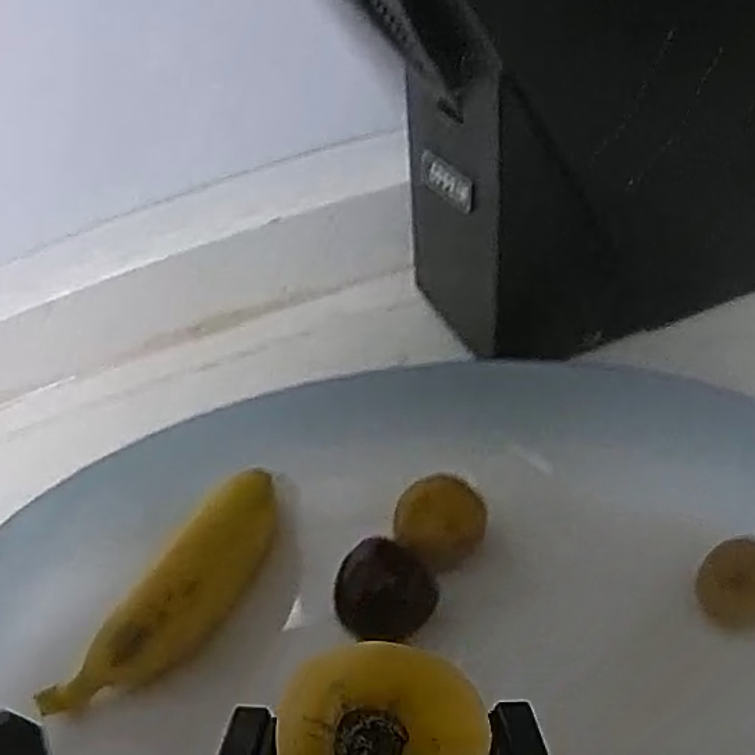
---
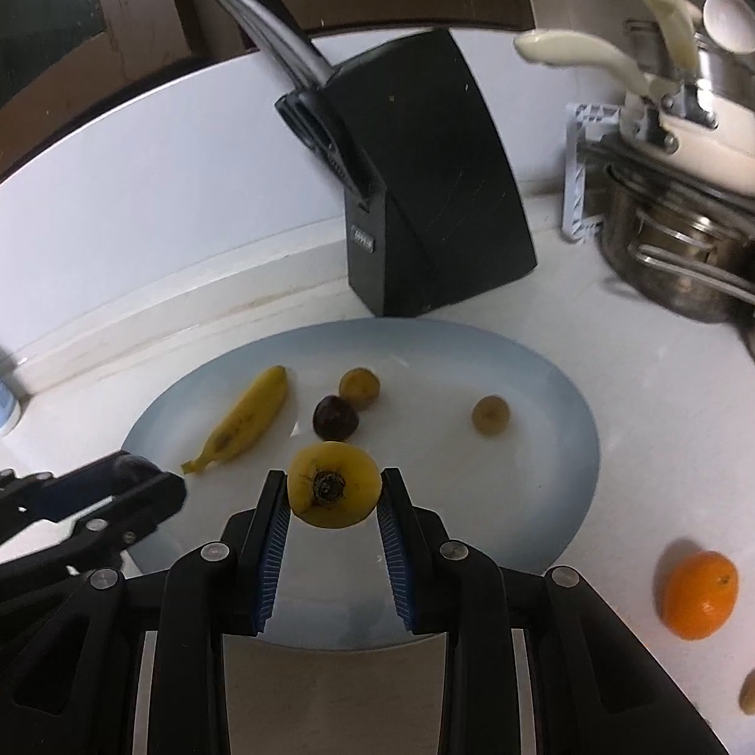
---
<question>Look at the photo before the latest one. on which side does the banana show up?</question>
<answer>left</answer>
